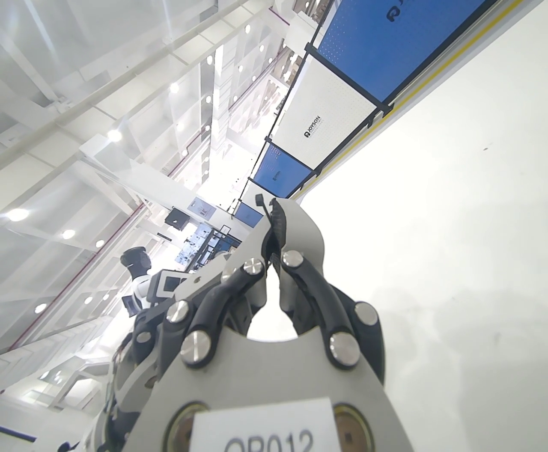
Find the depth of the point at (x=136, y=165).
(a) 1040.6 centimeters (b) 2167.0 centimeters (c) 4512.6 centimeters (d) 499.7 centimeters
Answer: d
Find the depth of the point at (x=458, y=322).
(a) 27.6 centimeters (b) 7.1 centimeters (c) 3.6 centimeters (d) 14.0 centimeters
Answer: d
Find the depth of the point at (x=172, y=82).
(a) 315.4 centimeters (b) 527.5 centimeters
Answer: b
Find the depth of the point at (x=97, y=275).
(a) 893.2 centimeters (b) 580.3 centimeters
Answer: b
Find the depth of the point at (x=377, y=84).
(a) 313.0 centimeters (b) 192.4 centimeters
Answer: b
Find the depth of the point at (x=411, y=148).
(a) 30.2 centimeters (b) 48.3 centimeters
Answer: a
